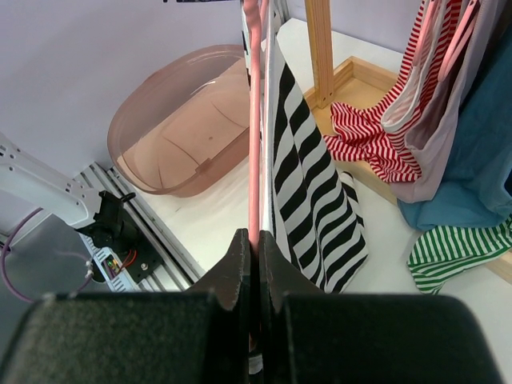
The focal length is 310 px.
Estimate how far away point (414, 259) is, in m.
0.49
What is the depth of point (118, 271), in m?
0.66
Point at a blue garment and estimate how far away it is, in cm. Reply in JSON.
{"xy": [474, 196], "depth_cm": 45.2}
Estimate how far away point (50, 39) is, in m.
0.64
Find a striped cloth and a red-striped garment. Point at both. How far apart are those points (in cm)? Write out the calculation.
Striped cloth: at (446, 251), depth ≈ 47.3 cm
Red-striped garment: at (362, 139), depth ≈ 61.9 cm
Gap across the image ≈ 21.3 cm
Depth gap = 61.9 − 47.3 = 14.6 cm
Total distance = √(gap across the image² + depth gap²) = √(21.3² + 14.6²) = 25.8 cm
